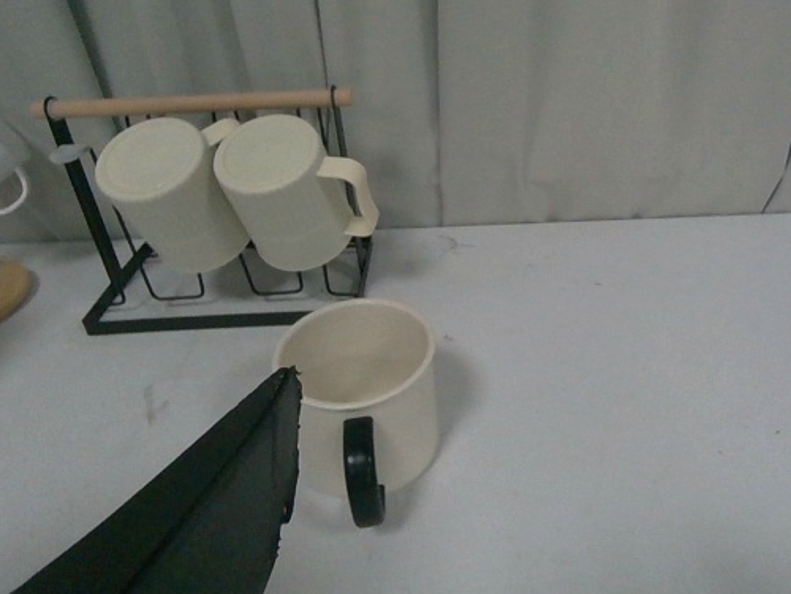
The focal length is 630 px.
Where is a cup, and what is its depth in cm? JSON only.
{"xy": [361, 355], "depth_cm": 43.0}
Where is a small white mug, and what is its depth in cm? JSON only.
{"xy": [154, 170], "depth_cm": 42.8}
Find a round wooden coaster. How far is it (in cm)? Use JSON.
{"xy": [2, 284], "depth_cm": 56.9}
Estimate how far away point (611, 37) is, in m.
0.53
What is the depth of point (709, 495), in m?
0.38
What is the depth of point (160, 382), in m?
0.47
